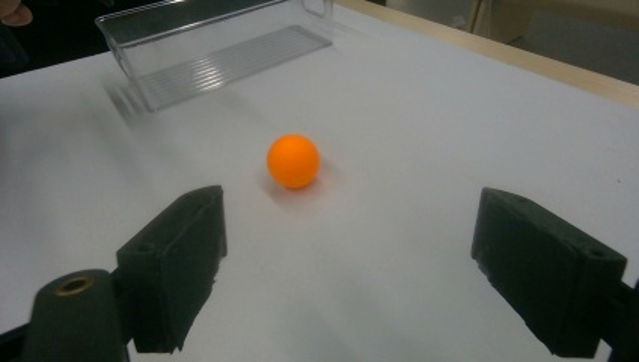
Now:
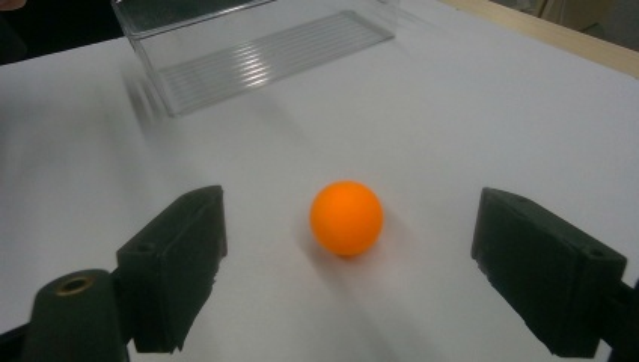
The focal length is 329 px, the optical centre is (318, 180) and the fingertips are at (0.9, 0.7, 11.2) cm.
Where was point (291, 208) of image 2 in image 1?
[254, 167]
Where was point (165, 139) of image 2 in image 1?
[147, 130]
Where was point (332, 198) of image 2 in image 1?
[281, 145]
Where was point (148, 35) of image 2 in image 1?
[131, 44]
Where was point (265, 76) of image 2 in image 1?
[228, 77]
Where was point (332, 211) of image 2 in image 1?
[283, 157]
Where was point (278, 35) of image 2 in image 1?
[236, 45]
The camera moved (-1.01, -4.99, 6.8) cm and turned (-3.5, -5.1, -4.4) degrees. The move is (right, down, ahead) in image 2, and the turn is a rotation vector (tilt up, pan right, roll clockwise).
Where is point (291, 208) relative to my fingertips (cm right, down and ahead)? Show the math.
Same point in image 1: (254, 167)
Lens distortion: small
Corrected for the turn = (254, 167) rotated by (3.5, 5.1, 4.4) degrees = (286, 143)
Disparity in y = 143 − 208 = -65 px
Pixels from centre = 143 − 180 = -37 px
Depth = (focal length × move down − pixels from centre × move ahead) / disparity = (329 × (-4.99) − (-37) × 6.8) / (-65) = (-1641.71 − (-251.6)) / (-65) = -1390.11 / (-65) = 21.4 cm
Right of the camera = (x − centre x) × depth / focal length = (291 − 318) × 21.4 / 329 = -1.8 cm
Down from the camera = (y − centre y) × depth / focal length = (208 − 180) × 21.4 / 329 = 1.8 cm
From the fingertips = (right, down, depth) − fingertips = (-1.8, 1.8, 21.4) − (0.9, 0.7, 11.2) = (-2.7, 1.1, 10.2) cm
Between the fingers? no
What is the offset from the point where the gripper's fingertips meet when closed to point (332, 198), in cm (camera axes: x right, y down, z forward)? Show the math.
Same point in image 1: (281, 145)
Lens distortion: small
Corrected for the turn = (281, 145) rotated by (3.5, 5.1, 4.4) degrees = (314, 123)
Disparity in y = 123 − 198 = -75 px
Pixels from centre = 123 − 180 = -57 px
Depth = (focal length × move down − pixels from centre × move ahead) / disparity = (329 × (-4.99) − (-57) × 6.8) / (-75) = (-1641.71 − (-387.6)) / (-75) = -1254.11 / (-75) = 16.7 cm
Right of the camera = (x − centre x) × depth / focal length = (332 − 318) × 16.7 / 329 = 0.7 cm
Down from the camera = (y − centre y) × depth / focal length = (198 − 180) × 16.7 / 329 = 0.9 cm
From the fingertips = (right, down, depth) − fingertips = (0.7, 0.9, 16.7) − (0.9, 0.7, 11.2) = (-0.2, 0.2, 5.5) cm
Between the fingers? no
